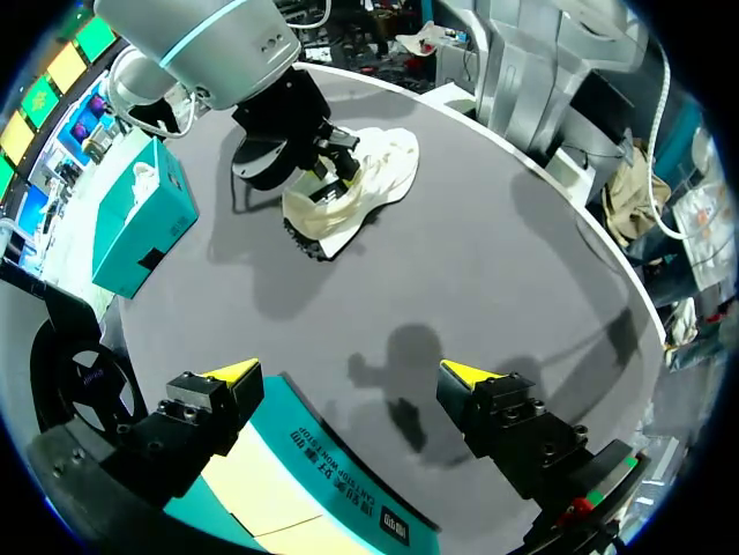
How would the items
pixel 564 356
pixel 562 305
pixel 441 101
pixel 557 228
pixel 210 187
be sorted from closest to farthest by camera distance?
pixel 564 356
pixel 562 305
pixel 557 228
pixel 210 187
pixel 441 101

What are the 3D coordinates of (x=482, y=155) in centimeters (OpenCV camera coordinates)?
(25.1, -25.2, 42.0)

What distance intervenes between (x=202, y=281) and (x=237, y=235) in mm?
114

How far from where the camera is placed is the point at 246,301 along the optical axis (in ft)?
1.225

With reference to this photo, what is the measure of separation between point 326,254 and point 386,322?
13.4 cm

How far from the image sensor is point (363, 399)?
303mm

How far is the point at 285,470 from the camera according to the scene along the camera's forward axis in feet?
0.527

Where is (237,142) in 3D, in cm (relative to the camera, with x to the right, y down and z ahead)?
(-34.4, -37.1, 54.1)

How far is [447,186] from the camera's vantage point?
39.9 centimetres

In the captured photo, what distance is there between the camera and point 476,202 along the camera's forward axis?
381mm

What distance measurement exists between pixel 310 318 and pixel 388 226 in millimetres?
189

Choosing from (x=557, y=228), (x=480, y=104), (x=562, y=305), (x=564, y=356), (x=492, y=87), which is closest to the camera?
(x=564, y=356)

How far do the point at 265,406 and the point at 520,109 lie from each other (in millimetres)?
925

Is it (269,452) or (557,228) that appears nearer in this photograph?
(269,452)

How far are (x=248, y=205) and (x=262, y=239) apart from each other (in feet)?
0.331

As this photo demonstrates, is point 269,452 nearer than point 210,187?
Yes

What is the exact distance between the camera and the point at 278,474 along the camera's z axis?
16.0 cm

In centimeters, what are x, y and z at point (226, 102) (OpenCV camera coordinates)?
(-10.4, -13.5, 13.2)

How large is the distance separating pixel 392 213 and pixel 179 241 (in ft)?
1.556

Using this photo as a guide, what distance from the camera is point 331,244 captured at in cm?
36.4

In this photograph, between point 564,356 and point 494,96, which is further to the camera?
point 494,96

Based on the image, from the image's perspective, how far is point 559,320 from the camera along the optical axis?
0.964 ft

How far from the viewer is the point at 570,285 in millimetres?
309
